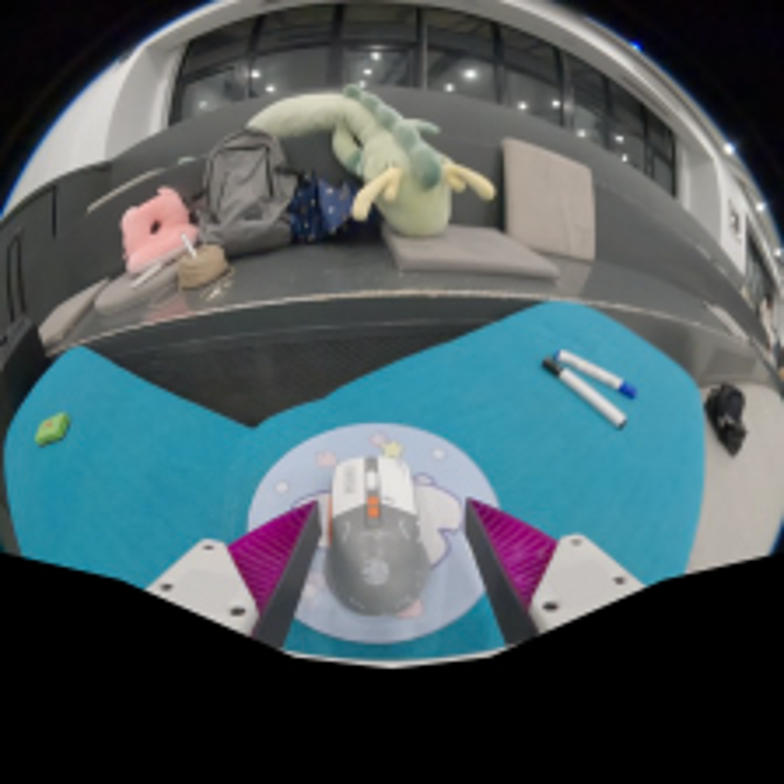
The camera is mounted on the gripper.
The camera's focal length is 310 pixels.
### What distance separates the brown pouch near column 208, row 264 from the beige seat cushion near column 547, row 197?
1186 mm

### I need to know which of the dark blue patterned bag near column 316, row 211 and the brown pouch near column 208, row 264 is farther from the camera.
The dark blue patterned bag

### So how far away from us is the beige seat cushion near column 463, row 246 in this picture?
765 mm

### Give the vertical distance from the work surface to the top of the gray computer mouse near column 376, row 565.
49 mm

